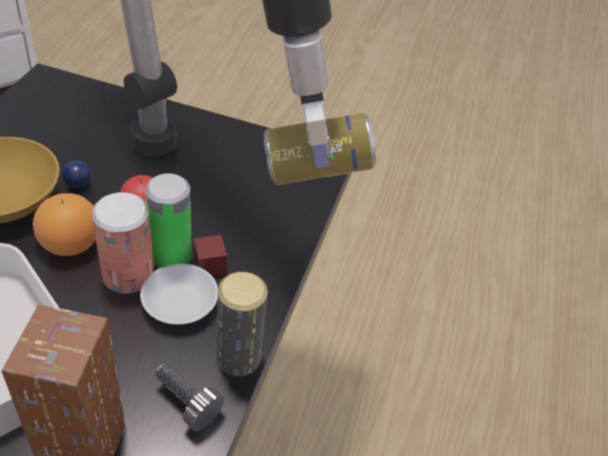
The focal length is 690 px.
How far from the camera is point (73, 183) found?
0.98 meters

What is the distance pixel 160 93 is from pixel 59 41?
1.70m

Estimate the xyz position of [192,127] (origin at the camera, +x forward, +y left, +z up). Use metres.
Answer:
(1.130, 0.183, 0.165)

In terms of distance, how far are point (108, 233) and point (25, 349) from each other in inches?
9.26

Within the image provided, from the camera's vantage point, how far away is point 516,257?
1.95 m

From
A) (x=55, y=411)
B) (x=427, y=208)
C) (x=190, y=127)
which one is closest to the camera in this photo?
(x=55, y=411)

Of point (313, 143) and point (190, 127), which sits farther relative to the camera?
point (190, 127)

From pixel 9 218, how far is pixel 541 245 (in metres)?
1.53

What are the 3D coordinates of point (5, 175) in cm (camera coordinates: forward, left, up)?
(100.0, 43.7, 7.7)

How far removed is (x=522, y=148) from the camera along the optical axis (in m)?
2.31

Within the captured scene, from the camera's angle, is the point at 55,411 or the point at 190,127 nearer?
the point at 55,411

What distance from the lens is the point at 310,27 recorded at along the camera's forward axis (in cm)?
67.3

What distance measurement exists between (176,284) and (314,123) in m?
0.31

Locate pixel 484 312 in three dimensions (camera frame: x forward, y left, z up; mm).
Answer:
(1803, -470, -218)

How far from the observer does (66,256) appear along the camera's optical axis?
2.996ft

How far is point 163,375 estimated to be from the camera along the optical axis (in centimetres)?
76.9

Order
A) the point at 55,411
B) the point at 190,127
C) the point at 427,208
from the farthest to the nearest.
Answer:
the point at 427,208 → the point at 190,127 → the point at 55,411

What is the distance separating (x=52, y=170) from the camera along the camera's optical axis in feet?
3.21

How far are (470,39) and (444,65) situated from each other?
0.817ft

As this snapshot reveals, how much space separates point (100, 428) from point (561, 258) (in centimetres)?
160.6

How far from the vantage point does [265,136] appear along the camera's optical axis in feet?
2.58

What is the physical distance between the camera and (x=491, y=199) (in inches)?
83.32
